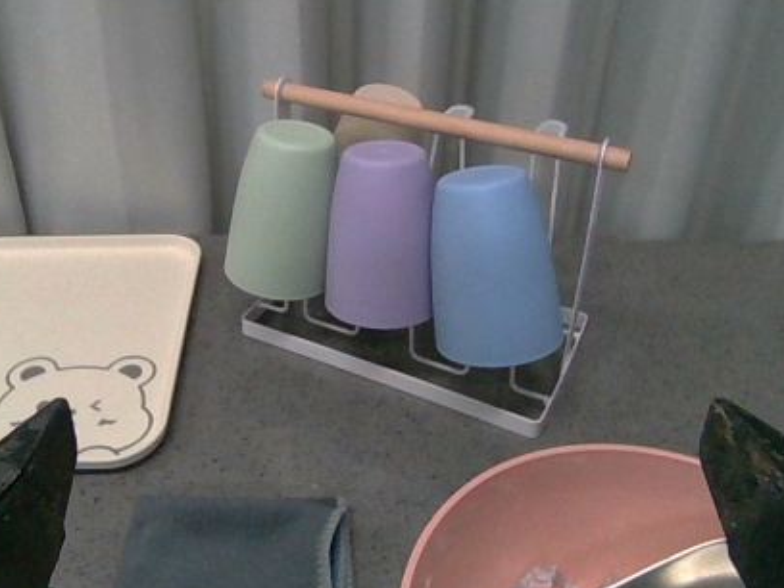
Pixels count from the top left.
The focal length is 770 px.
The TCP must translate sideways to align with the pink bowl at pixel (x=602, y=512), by 5.0 in right.
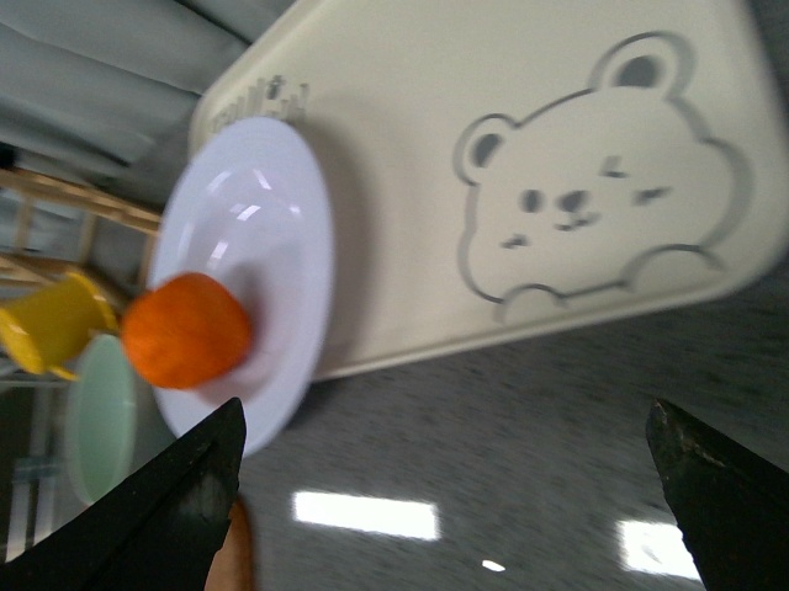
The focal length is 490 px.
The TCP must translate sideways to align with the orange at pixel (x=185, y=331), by 5.2 in left.
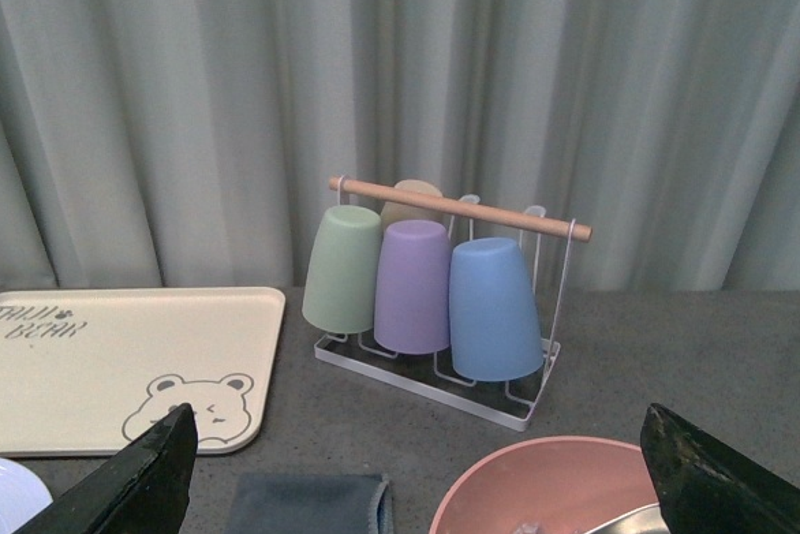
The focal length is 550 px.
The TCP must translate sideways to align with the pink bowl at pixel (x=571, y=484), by 5.0 in right.
